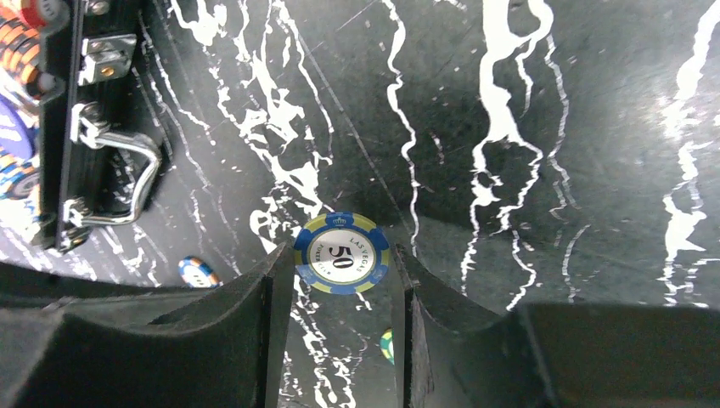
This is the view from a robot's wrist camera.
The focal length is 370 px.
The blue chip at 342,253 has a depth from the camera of 0.148 m.
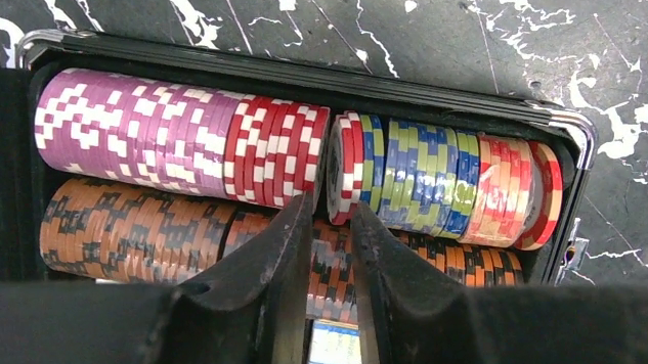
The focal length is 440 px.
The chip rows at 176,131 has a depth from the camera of 0.147 m.
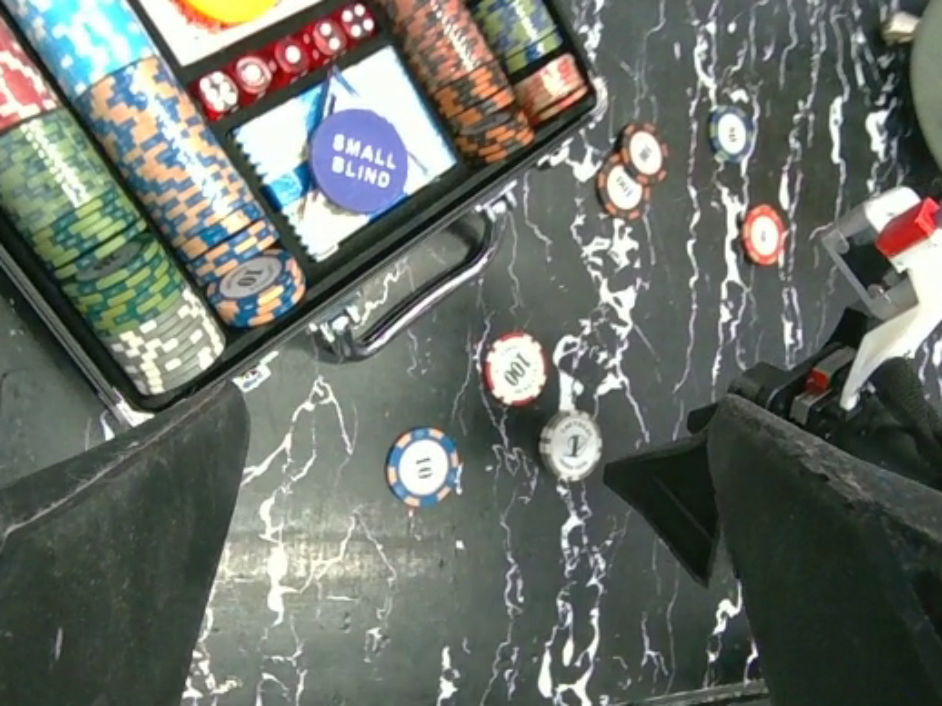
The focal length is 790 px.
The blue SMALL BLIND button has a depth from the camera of 0.353 m.
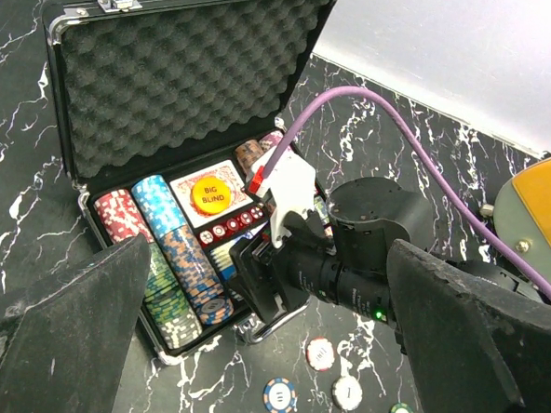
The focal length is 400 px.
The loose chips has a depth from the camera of 0.511 m.
